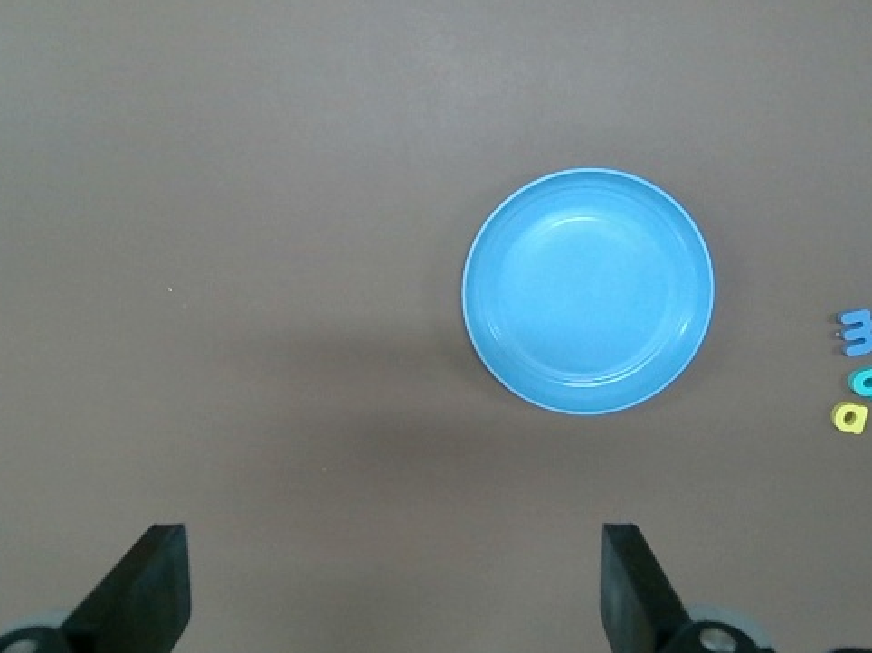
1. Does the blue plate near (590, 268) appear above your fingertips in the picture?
Yes.
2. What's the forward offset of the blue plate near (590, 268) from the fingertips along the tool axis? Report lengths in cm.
About 40.5cm, forward only.
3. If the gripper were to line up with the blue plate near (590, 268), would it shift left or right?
Pretty sure it's right.
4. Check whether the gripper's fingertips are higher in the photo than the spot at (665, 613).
Yes.
